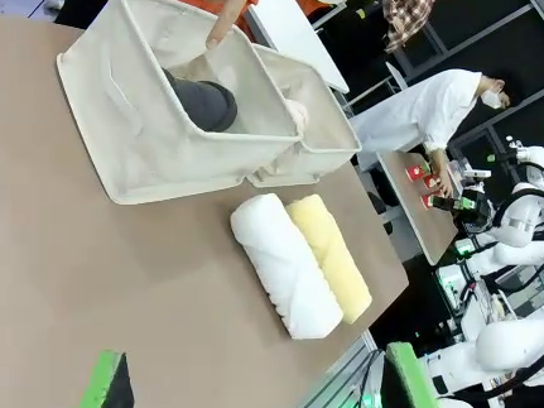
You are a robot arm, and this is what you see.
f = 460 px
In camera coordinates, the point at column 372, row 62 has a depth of 407 centimetres.
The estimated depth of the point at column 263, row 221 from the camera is 61 centimetres.
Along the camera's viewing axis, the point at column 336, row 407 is 91 centimetres out.
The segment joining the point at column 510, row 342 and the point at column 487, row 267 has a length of 122 centimetres.
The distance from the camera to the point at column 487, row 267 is 196 centimetres.
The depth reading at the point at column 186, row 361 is 47 centimetres.
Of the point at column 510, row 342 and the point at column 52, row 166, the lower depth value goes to the point at column 52, row 166.
